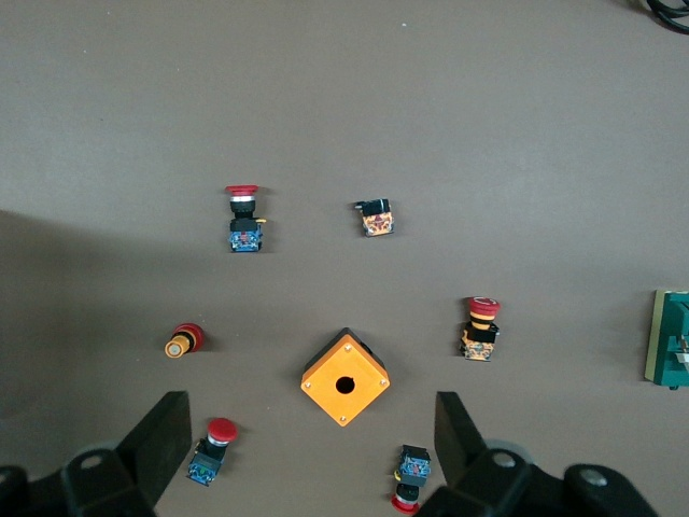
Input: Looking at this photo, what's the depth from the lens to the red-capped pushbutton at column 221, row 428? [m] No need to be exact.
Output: 0.53 m or so.
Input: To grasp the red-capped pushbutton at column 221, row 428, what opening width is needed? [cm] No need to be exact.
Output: That'd be about 4 cm.
